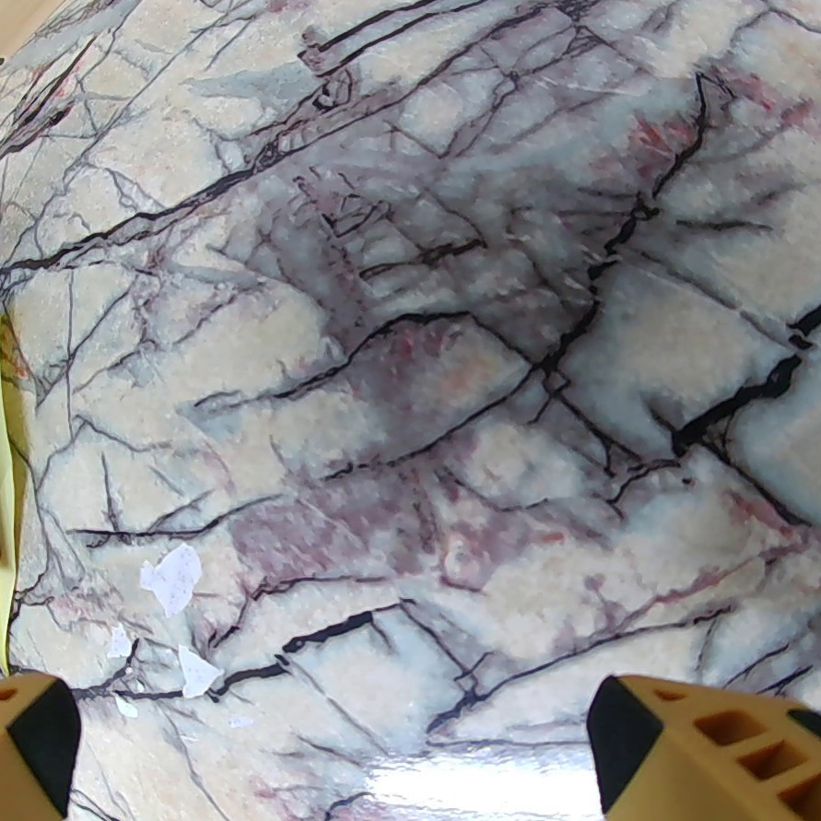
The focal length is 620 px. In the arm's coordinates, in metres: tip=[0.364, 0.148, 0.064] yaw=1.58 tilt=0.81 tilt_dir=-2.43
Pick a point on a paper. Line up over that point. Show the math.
Paper: pixel (173, 578)
Where the gripper would land: (497, 590)
Offset right in the picture ≈ -0.119 m
Offset up in the picture ≈ -0.013 m
Picture right, in the arm's axes = (cos(yaw), sin(yaw)) = (cos(1.58), sin(1.58)) = (-0.009, 1.000)
Picture up, in the arm's axes = (-sin(yaw), cos(yaw)) = (-1.000, -0.009)
Move = offset right × picture right + offset up × picture up = -0.119 × (-0.009, 1.000) + (-0.013) × (-1.000, -0.009) = (0.014, -0.119) m
Goal = tip + move = (0.364, 0.148) + (0.014, -0.119) = (0.378, 0.029) m
Distance to move = √(0.014² + (-0.119)²) = 0.120 m
Lined up already (within 0.02 m)? 0.120 ≥ 0.02, so no
